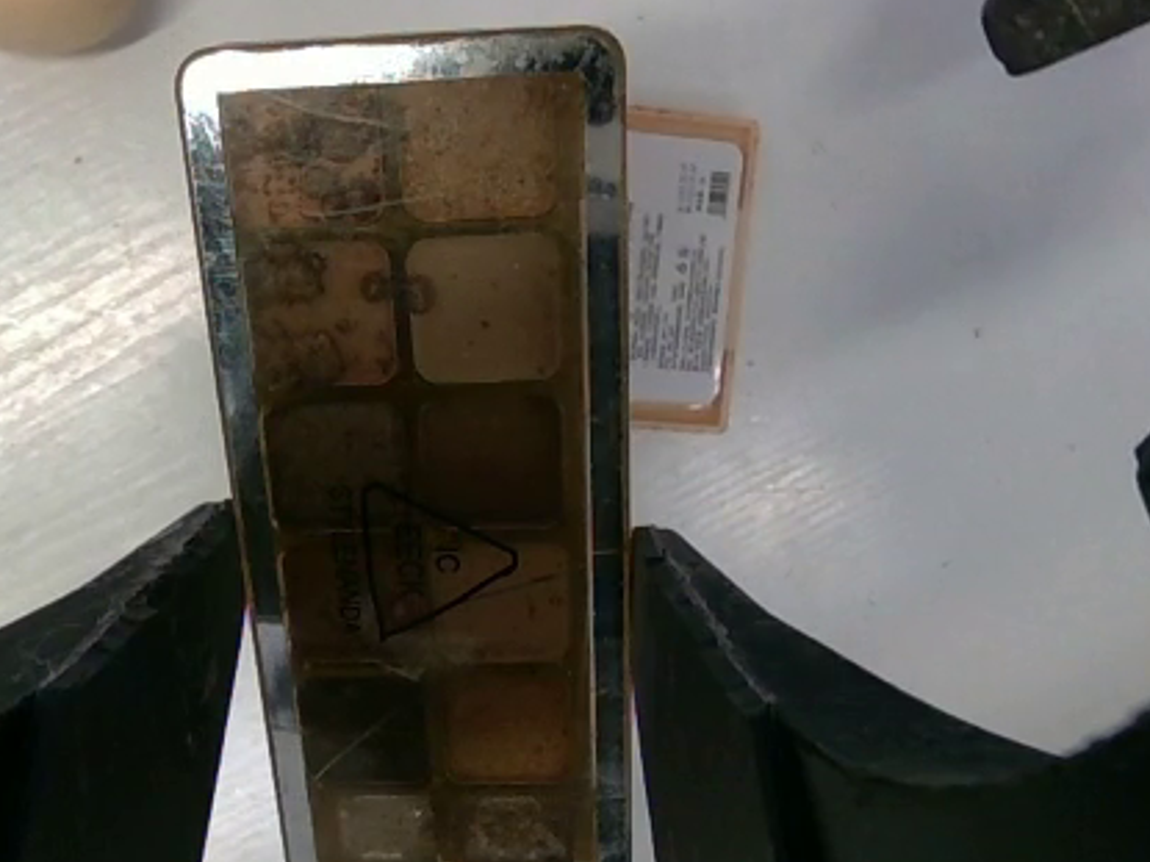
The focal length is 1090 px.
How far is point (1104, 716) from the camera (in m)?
0.290
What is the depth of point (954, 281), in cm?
26.4
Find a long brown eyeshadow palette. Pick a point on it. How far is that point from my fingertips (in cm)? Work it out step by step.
Where the fingertips would meet: pixel (435, 548), depth ≈ 14.9 cm
Long brown eyeshadow palette: pixel (408, 200), depth ≈ 13.3 cm
Forward = object depth - fingertip depth = 13.3 - 14.9 = -1.6 cm
Right of the fingertips ≈ -0.3 cm
Down from the fingertips ≈ -4.4 cm
Distance = √(forward² + right² + down²) = √((-1.6)² + (-0.3)² + (-4.4)²) = 4.7 cm
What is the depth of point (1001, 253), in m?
0.265
